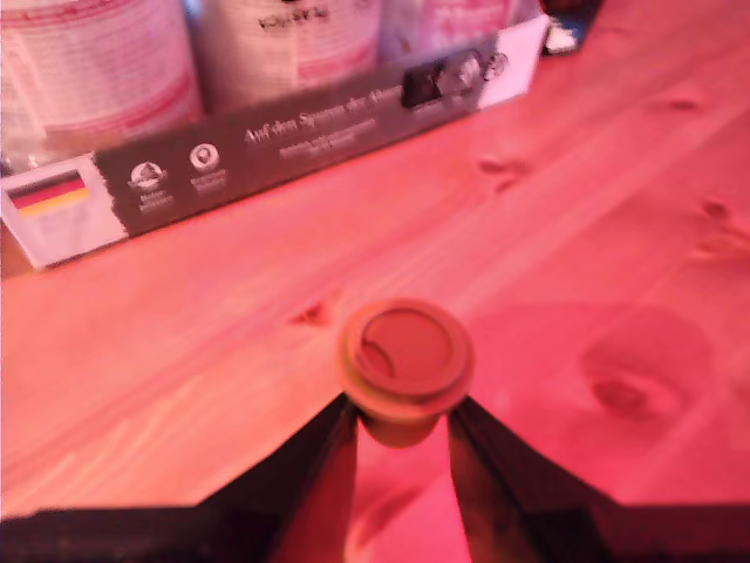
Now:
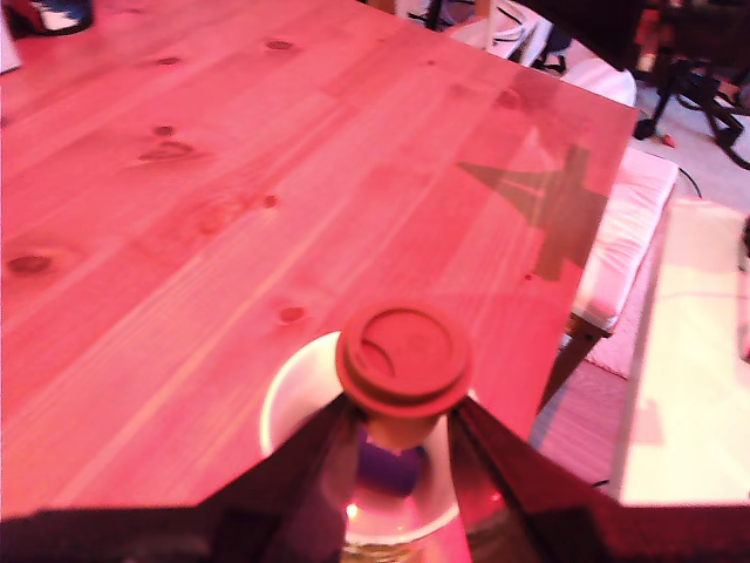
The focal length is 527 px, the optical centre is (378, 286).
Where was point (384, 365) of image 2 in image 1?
moved
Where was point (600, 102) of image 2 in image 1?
out of view
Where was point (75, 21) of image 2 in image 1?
[576, 43]
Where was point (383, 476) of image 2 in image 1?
out of view
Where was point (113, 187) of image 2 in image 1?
[682, 289]
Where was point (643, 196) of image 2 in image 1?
out of view
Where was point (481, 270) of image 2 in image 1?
out of view
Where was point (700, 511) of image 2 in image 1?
on the gripper
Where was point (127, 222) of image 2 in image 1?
[720, 352]
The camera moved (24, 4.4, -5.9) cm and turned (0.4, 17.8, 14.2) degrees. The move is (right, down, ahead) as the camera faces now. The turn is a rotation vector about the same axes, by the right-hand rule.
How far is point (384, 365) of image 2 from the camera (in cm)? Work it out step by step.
In image 1: it moved, so can't triangulate
Estimated depth ~ 11.5 cm
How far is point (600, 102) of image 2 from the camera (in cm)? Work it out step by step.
In image 1: out of view, so can't triangulate
Estimated depth ~ 55.3 cm
